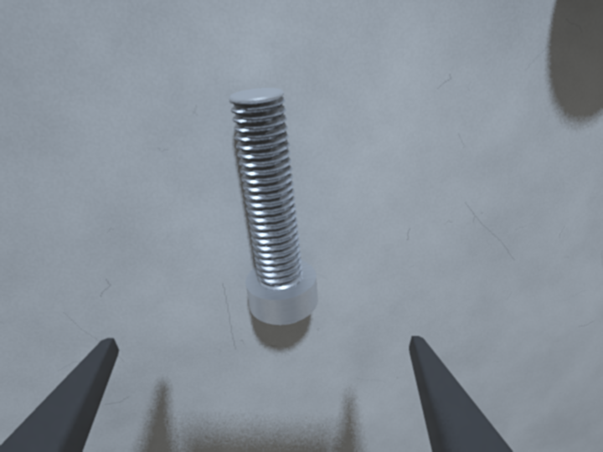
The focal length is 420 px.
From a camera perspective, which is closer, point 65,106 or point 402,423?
point 65,106

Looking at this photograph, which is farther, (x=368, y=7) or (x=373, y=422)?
(x=373, y=422)

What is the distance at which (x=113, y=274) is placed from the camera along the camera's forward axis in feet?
0.47

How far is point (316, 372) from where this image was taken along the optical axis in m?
0.19

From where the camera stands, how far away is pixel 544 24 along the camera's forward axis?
141 millimetres

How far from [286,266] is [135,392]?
0.291ft

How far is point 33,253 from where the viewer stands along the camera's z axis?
13.3cm

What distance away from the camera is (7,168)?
12.0 centimetres

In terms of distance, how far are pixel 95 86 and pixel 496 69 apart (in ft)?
0.42

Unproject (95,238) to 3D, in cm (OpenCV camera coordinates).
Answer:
(-6.7, 0.4, 13.6)

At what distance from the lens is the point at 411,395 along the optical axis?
0.701ft

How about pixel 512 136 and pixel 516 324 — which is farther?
pixel 516 324

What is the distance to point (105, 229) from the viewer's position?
13.5 cm

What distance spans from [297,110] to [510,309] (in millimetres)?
146

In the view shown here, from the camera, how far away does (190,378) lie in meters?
0.17

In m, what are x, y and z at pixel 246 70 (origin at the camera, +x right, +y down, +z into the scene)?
(-0.016, -0.046, 0.124)

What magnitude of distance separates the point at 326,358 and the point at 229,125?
0.11m
